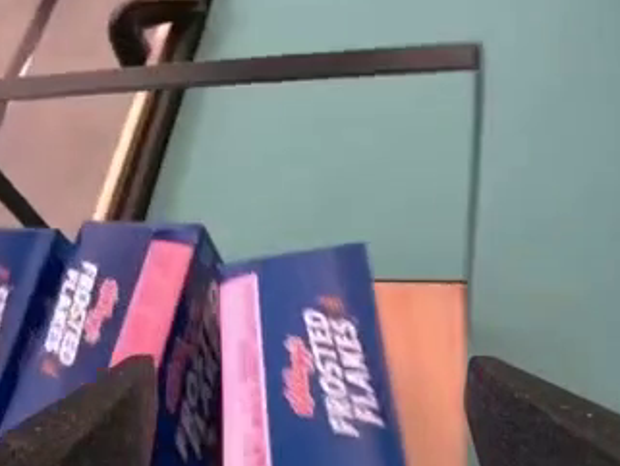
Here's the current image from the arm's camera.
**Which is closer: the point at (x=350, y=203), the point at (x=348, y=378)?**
The point at (x=348, y=378).

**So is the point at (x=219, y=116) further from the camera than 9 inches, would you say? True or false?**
True.

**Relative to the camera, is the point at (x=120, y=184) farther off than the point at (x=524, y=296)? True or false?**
True.

